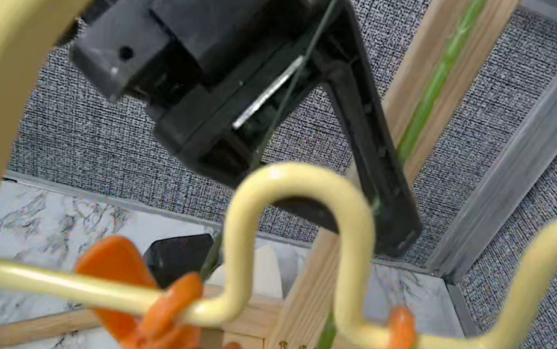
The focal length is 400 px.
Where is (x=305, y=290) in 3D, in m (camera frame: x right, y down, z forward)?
(0.027, 0.096, 0.372)

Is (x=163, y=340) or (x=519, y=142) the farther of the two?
(x=519, y=142)

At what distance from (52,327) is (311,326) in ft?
0.781

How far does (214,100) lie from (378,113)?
0.046 m

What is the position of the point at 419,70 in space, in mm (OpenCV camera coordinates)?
(92, -63, 251)

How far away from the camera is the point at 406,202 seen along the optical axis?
126 mm

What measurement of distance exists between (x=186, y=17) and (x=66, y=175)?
0.583 metres

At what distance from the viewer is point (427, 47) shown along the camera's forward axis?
9.53 inches

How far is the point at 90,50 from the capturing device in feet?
0.255

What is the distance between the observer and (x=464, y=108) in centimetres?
49.1

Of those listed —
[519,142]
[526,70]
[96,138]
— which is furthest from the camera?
[96,138]

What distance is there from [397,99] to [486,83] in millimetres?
278

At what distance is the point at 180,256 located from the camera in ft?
1.530

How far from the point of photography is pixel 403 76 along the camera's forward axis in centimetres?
25.7

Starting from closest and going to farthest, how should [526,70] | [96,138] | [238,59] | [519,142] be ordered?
1. [238,59]
2. [526,70]
3. [519,142]
4. [96,138]

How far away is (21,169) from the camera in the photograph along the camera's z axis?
23.23 inches

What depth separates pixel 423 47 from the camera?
24.3 centimetres

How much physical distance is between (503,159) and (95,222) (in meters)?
0.526

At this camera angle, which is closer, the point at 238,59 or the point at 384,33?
the point at 238,59

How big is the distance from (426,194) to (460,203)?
2.18 inches

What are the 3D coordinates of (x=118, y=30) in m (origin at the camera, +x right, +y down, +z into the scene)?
(-0.030, -0.026, 0.078)

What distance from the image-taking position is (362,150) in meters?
0.119

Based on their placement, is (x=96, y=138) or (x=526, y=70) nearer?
(x=526, y=70)
